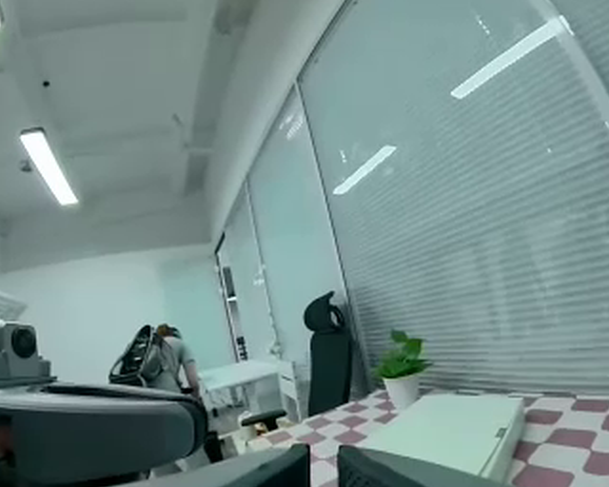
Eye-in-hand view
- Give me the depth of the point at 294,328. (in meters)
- 1.86 metres.
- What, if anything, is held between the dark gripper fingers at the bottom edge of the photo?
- Nothing visible
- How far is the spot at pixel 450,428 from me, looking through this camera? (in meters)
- 0.41 metres.
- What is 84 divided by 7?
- 84 divided by 7 is 12.
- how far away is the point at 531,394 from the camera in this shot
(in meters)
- 0.53 metres.
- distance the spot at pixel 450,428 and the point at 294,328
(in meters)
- 1.51 metres.
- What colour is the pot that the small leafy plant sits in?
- The plant's pot is white.
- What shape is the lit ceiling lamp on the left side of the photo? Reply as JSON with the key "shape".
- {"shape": "long rectangle"}
